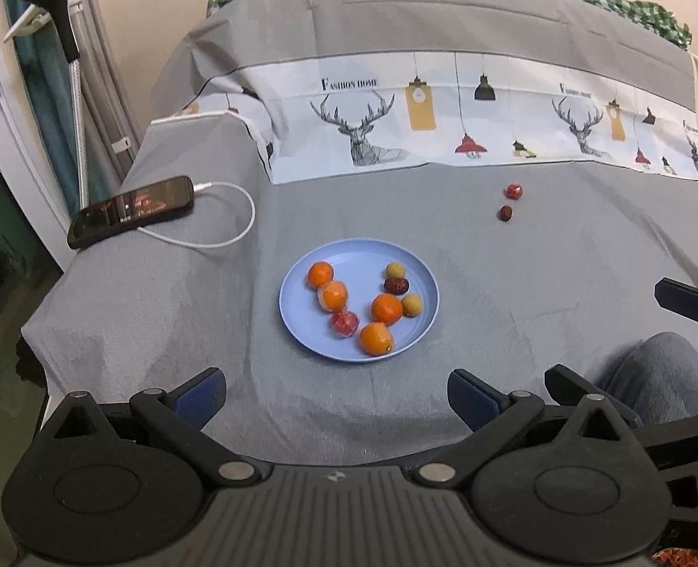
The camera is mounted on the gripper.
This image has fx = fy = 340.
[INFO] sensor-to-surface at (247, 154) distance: 52.2 centimetres
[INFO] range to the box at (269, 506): No box in this image
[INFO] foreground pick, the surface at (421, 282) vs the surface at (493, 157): The surface at (421, 282)
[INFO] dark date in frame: Yes
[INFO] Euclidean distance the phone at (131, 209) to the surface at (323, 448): 34.1 centimetres
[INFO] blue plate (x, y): (422, 277)
